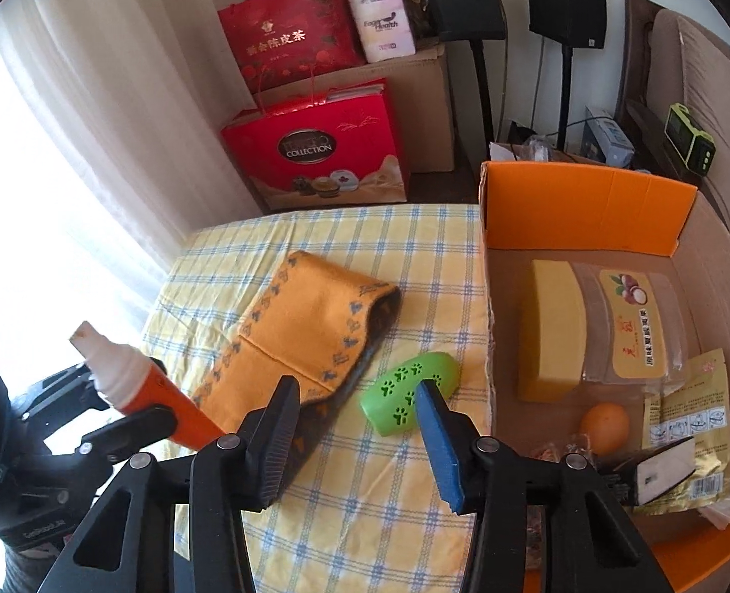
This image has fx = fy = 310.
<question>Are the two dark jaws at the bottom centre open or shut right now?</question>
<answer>Open</answer>
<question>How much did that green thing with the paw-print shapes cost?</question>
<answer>Can't tell from the photo</answer>
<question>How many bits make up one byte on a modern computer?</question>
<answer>Eight</answer>
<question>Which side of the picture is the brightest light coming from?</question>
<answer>The left, through the curtain</answer>
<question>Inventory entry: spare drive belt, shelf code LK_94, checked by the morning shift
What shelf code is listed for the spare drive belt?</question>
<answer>LK_94</answer>
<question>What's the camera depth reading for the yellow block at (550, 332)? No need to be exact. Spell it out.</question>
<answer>Six inches.</answer>
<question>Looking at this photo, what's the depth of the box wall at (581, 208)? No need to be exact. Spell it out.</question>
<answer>Eight inches.</answer>
